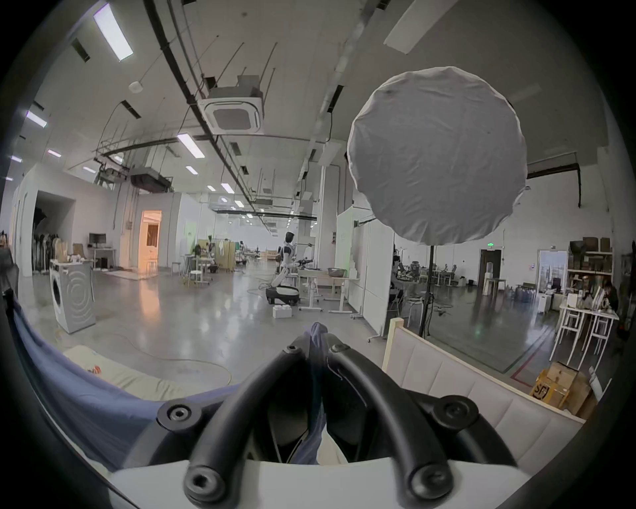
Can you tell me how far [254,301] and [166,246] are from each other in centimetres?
436.1

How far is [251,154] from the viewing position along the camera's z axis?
645.8 cm

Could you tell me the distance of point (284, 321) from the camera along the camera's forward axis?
2.968 metres

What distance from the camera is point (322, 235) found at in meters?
5.647

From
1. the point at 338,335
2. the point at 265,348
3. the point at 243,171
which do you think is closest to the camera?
the point at 265,348

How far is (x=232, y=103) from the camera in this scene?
200.0 cm

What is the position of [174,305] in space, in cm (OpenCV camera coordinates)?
(-276.1, 96.9, 283.3)

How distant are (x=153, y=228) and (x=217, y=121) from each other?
528.9 centimetres

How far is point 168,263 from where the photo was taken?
5201 millimetres

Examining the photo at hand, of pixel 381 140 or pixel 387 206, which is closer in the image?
pixel 381 140

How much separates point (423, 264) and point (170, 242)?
1089.9 cm

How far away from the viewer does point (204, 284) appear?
4726 millimetres

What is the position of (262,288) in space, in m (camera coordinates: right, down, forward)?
(-1.594, 0.944, 5.167)

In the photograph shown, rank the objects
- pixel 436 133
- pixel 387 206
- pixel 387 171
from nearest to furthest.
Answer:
1. pixel 436 133
2. pixel 387 171
3. pixel 387 206

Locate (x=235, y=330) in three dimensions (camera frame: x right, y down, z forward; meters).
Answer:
(-1.196, 1.088, 2.395)

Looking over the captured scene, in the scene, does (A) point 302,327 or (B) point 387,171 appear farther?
(A) point 302,327

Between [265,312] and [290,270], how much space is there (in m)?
1.051

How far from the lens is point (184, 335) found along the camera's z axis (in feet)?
6.347

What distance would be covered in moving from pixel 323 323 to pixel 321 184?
14.311 feet

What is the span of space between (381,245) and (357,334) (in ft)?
4.508

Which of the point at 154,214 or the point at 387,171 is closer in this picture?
the point at 387,171

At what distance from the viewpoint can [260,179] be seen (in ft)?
24.075

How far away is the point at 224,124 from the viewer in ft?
8.075
